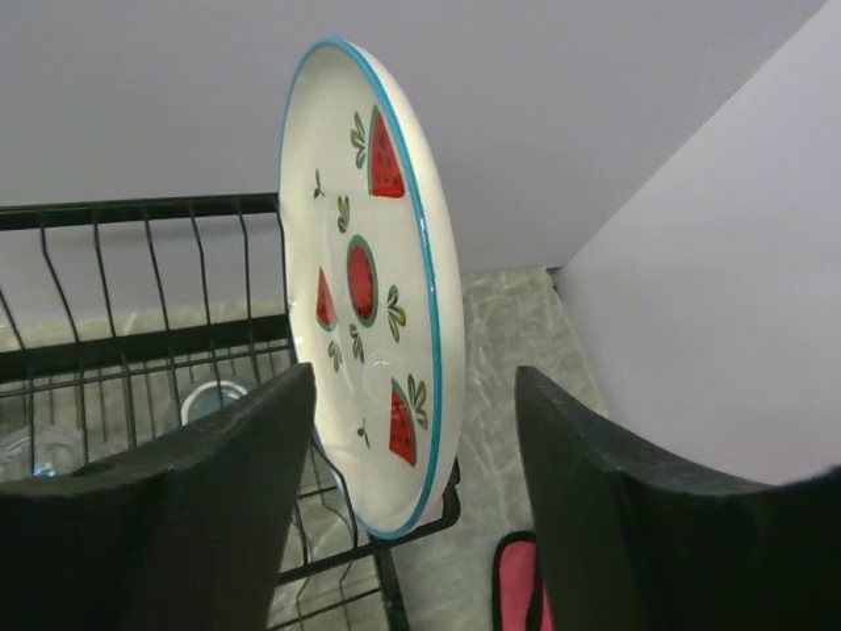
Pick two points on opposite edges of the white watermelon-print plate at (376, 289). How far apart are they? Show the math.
True size ≈ 16.8 cm
Opposite edges: (350, 43), (396, 536)
Apparent size = √((396 - 350)² + (536 - 43)²) = 495 px
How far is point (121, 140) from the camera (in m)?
0.328
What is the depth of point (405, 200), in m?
0.174
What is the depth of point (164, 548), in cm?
6.8
